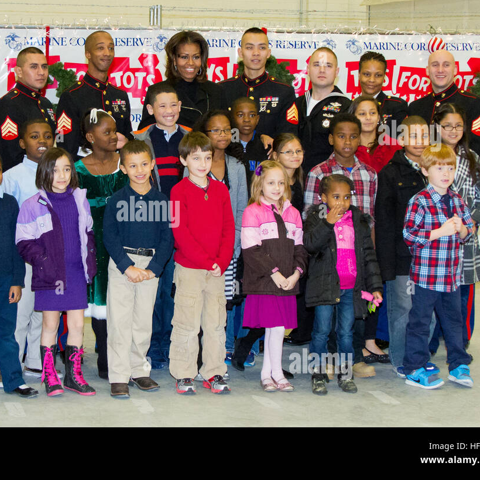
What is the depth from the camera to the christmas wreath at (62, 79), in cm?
718.8
